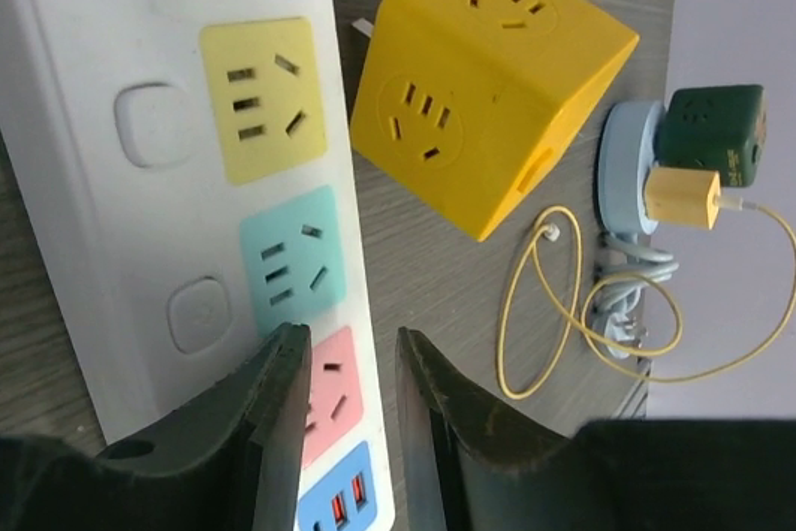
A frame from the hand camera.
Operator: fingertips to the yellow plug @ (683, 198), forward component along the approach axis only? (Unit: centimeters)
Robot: 21 centimeters
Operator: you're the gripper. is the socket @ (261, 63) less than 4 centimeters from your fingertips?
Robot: no
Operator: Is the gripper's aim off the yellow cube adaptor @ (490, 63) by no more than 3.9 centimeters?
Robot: no
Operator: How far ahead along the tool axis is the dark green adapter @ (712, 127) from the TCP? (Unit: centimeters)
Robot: 25 centimeters
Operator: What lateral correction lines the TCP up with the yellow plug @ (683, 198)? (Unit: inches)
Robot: right: 9 inches
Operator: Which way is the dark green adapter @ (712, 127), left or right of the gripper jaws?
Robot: right
